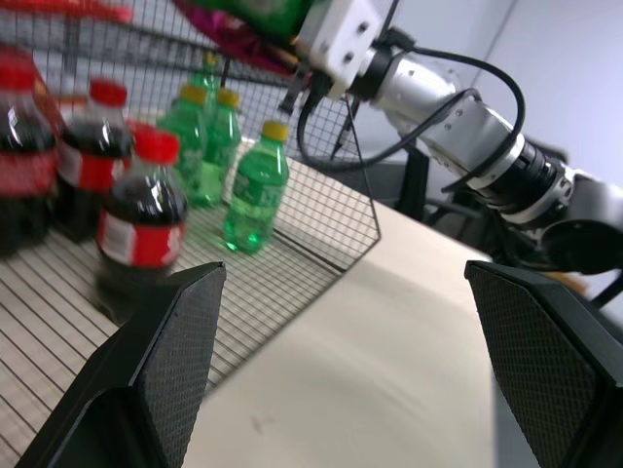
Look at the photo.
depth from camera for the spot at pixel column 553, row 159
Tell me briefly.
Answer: I'd say 32.6 cm.
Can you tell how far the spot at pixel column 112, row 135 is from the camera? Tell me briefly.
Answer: Its depth is about 33.1 cm.
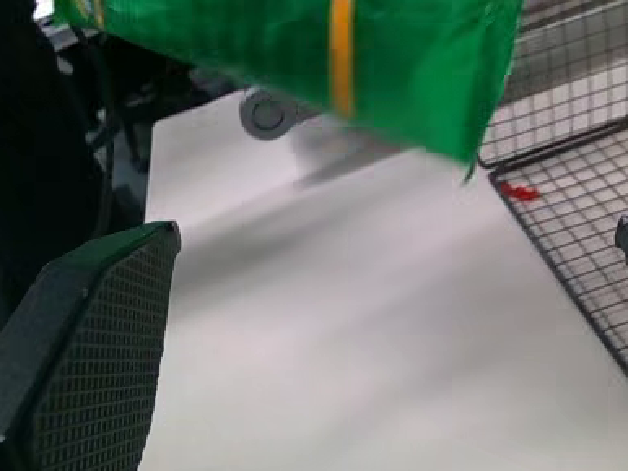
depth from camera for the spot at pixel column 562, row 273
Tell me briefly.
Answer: I'd say 32.0 cm.
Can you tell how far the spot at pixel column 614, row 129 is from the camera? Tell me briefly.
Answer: Its depth is about 40.3 cm.
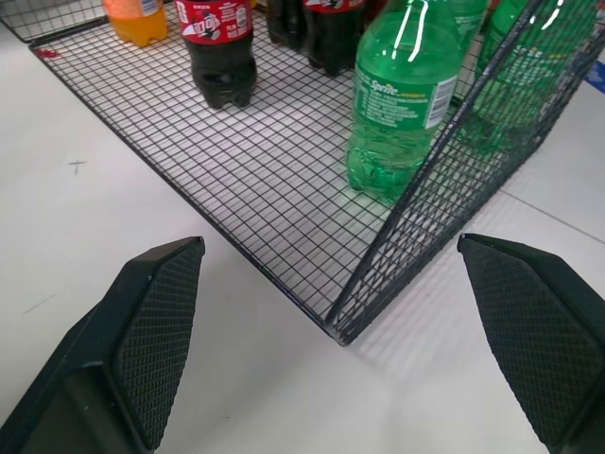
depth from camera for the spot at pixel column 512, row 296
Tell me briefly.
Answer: I'd say 7.8 cm.
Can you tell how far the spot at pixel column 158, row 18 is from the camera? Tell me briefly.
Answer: Its depth is about 42.9 cm.
